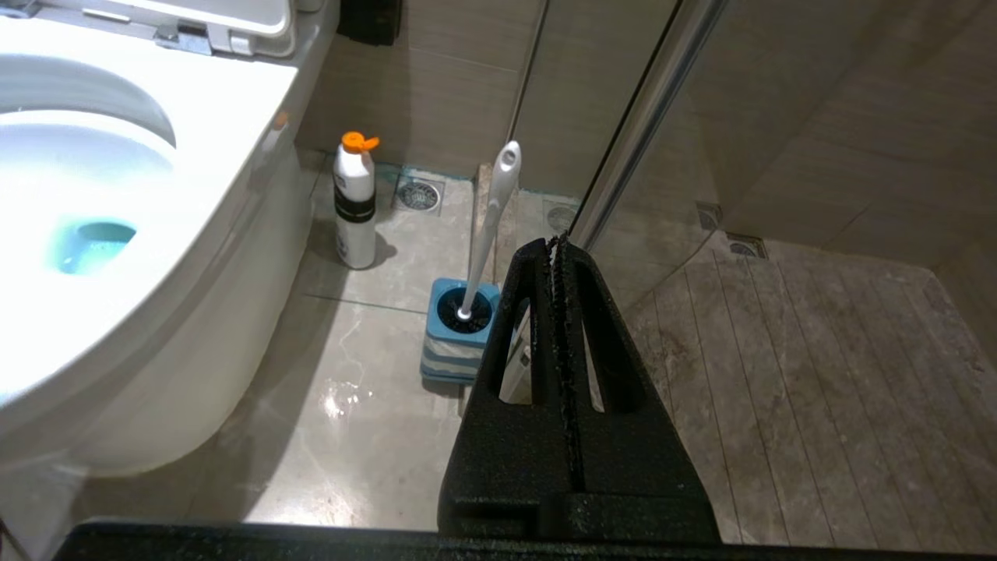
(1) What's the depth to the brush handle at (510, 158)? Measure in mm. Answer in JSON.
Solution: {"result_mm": 516}
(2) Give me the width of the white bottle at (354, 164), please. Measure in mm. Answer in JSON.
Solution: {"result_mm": 61}
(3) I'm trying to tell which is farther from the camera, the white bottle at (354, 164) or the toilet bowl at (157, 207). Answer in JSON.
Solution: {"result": "white bottle"}
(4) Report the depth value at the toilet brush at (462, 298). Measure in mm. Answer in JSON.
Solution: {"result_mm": 728}
